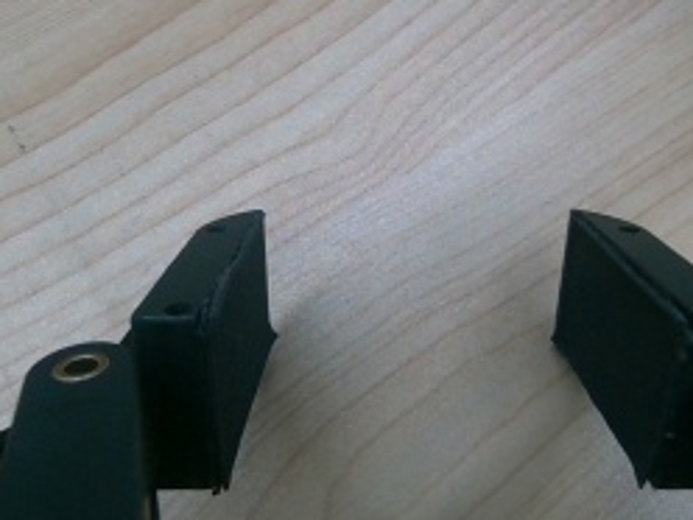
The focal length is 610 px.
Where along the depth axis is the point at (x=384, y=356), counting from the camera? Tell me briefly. About 0.107 meters from the camera.
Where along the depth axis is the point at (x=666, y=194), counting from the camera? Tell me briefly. About 0.116 meters from the camera.
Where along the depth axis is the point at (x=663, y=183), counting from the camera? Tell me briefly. About 0.117 meters from the camera.
